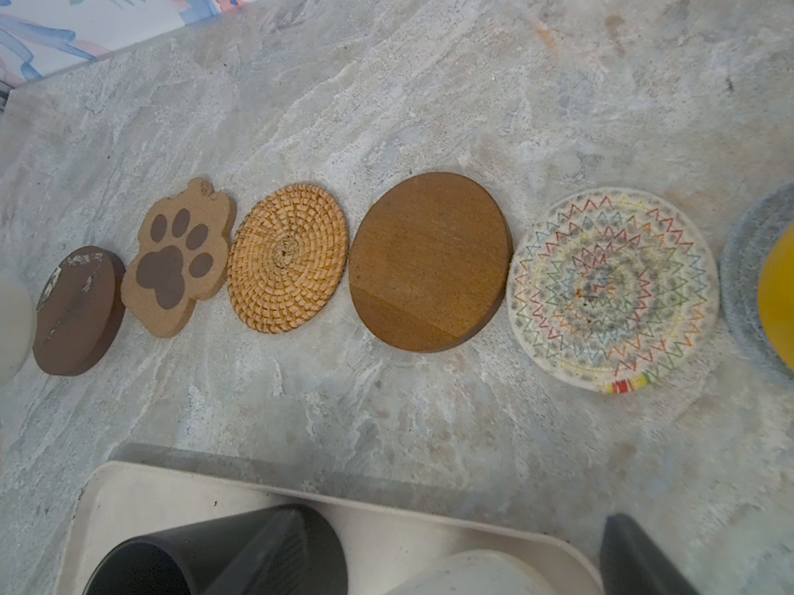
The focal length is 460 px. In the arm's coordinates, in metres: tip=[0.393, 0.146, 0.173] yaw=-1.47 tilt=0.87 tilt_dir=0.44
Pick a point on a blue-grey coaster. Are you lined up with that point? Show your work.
Blue-grey coaster: at (755, 234)
Going straight down, the gripper lands at: (561, 485)
Offset right in the image: about 0.104 m
Offset up in the image: about 0.108 m
Image right, in the arm's axes = (cos(yaw), sin(yaw)) = (cos(-1.47), sin(-1.47)) = (0.101, -0.995)
Image up, in the arm's axes = (-sin(yaw), cos(yaw)) = (0.995, 0.101)
Move = offset right * image right + offset up * image up = 0.104 * (0.101, -0.995) + 0.108 * (0.995, 0.101) = (0.118, -0.093) m
New position = tip + move = (0.393, 0.146) + (0.118, -0.093) = (0.511, 0.053) m
Distance to move = sqrt(0.118^2 + (-0.093)^2) = 0.150 m
Lined up (within 0.02 m)? 0.150 >= 0.02, so no
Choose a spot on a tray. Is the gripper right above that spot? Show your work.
Tray: at (139, 500)
Going straight down, the gripper lands at: (561, 485)
Offset right in the image: about -0.301 m
Offset up in the image: about -0.014 m
Image right, in the arm's axes = (cos(yaw), sin(yaw)) = (cos(-1.47), sin(-1.47)) = (0.101, -0.995)
Image up, in the arm's axes = (-sin(yaw), cos(yaw)) = (0.995, 0.101)
Move = offset right * image right + offset up * image up = -0.301 * (0.101, -0.995) + (-0.014) * (0.995, 0.101) = (-0.044, 0.298) m
New position = tip + move = (0.393, 0.146) + (-0.044, 0.298) = (0.349, 0.444) m
Distance to move = sqrt((-0.044)^2 + 0.298^2) = 0.301 m
Lined up (within 0.02 m)? 0.301 >= 0.02, so no
